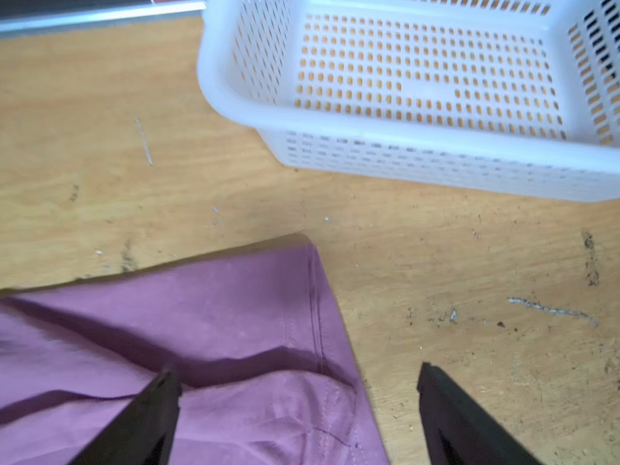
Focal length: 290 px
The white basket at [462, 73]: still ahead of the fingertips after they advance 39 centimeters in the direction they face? No
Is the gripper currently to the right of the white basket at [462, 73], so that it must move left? No
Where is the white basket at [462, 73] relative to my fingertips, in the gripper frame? Right 17.0 centimeters / up 7.9 centimeters / forward 26.0 centimeters
